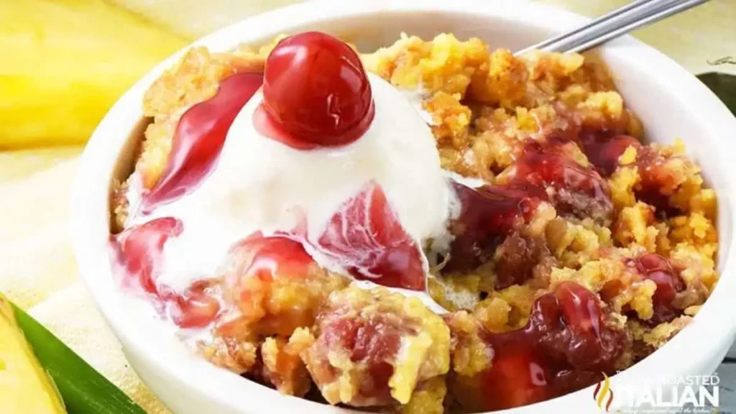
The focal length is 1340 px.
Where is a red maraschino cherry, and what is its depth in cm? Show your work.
Pixel: (314, 93)
Opposite edges: (304, 33), (323, 145)
Size in pixels = sqrt((323 - 304)^2 + (145 - 33)^2) = 114 px
Actual size ≈ 2.1 cm
Distance from the camera = focal length * actual size / size in pixels = 1340 * 2.1 / 114 = 24.7 cm
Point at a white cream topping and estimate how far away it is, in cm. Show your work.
Pixel: (305, 187)
Opposite edges: (126, 225), (435, 149)
Size in pixels = sqrt((435 - 126)^2 + (225 - 149)^2) = 318 px
Actual size ≈ 6.0 cm
Distance from the camera = focal length * actual size / size in pixels = 1340 * 6.0 / 318 = 25.3 cm
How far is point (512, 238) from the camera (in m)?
0.261
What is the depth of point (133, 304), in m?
0.249
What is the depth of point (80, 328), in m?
0.322
